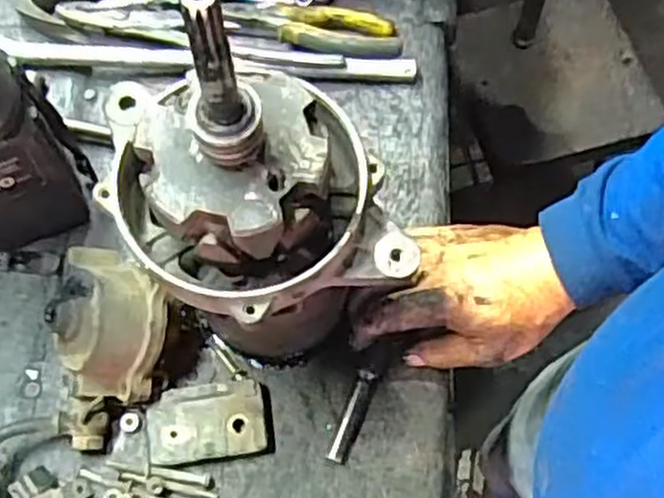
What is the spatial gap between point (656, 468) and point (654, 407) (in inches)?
0.91

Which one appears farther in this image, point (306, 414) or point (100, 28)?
point (100, 28)

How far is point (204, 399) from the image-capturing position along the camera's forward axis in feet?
1.717

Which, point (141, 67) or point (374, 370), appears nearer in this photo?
point (374, 370)

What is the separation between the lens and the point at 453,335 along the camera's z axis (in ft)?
1.677

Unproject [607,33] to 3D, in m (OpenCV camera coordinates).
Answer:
(0.376, -0.294, 1.063)

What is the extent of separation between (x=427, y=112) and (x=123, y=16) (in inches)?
10.25

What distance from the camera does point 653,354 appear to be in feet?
1.008

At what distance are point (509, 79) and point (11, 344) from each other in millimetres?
738

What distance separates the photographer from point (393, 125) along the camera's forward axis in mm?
615

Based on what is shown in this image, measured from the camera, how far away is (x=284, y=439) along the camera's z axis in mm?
529

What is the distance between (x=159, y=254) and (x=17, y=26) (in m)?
0.349

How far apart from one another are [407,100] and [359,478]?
0.293 meters

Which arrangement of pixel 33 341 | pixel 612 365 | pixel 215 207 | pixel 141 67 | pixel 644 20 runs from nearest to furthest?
pixel 612 365
pixel 215 207
pixel 33 341
pixel 141 67
pixel 644 20

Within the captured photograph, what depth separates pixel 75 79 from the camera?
0.635 metres

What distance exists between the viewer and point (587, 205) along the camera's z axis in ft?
1.567

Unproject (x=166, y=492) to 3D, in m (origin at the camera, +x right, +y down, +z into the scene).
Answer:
(-0.108, 0.159, 0.508)

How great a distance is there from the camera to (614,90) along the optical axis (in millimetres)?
1022

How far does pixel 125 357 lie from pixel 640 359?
1.021ft

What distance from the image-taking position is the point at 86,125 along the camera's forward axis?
610mm

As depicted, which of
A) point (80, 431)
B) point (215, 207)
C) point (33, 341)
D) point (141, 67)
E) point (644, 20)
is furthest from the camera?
point (644, 20)

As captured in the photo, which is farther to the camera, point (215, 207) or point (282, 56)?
point (282, 56)

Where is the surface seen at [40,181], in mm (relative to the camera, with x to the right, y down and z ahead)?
(-193, -45, 517)
